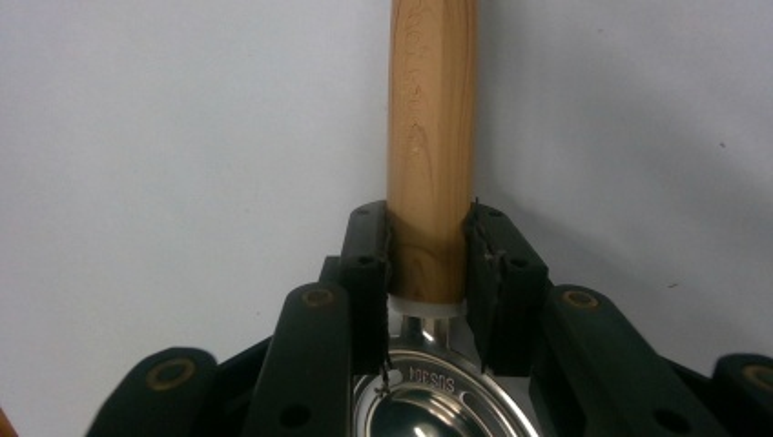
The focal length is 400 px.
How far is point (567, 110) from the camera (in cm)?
11.1
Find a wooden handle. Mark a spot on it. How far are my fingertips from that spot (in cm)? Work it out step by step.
Where the fingertips would meet: pixel (417, 241), depth ≈ 11.2 cm
Wooden handle: pixel (432, 22), depth ≈ 8.5 cm
Ahead = object depth − fingertip depth = 8.5 − 11.2 = -2.7 cm
Right of the fingertips ≈ 0.1 cm
Down from the fingertips ≈ -4.9 cm
Straight-line distance = √(ahead² + right² + down²) = √((-2.7)² + 0.1² + (-4.9)²) = 5.6 cm
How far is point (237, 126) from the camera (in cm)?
13.7
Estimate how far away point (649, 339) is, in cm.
10.6
